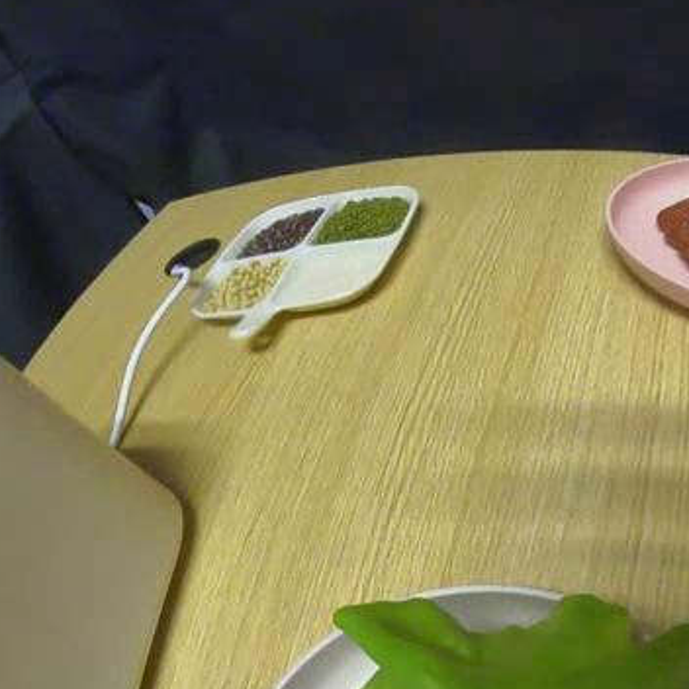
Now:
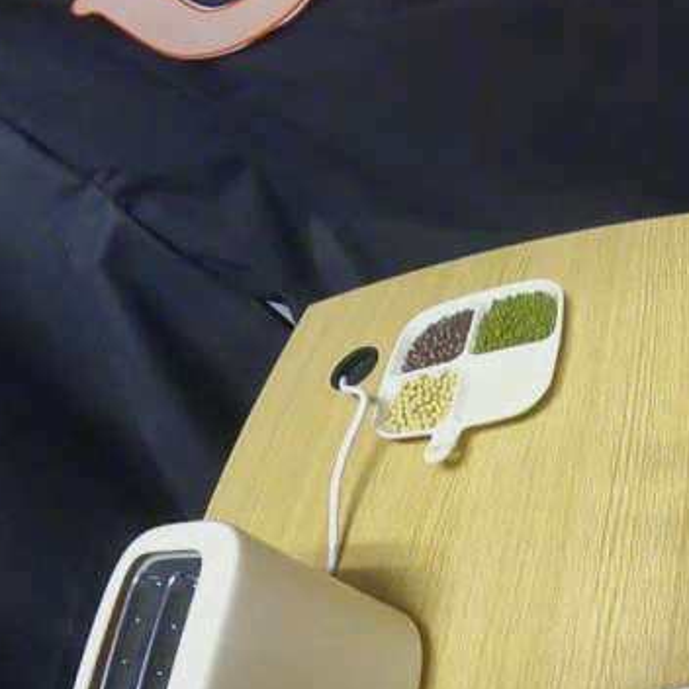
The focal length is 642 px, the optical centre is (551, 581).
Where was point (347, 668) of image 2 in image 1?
[92, 535]
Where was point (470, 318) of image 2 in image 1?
[319, 215]
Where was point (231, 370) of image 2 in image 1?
[77, 261]
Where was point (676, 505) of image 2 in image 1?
[483, 405]
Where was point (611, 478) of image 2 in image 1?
[419, 373]
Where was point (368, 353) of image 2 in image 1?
[211, 244]
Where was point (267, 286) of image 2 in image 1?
[139, 186]
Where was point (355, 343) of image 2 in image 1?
[200, 235]
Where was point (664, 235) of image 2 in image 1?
[542, 165]
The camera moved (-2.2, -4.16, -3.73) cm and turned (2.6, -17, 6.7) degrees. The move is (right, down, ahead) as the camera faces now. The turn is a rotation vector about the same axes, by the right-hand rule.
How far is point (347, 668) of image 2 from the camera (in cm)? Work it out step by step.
Match in image 1: (92, 535)
Lens distortion: too large to triangulate
Estimated depth ≈ 31.0 cm
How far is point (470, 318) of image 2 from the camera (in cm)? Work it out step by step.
Match in image 1: (319, 215)
Lens distortion: too large to triangulate
Estimated depth ≈ 50.0 cm
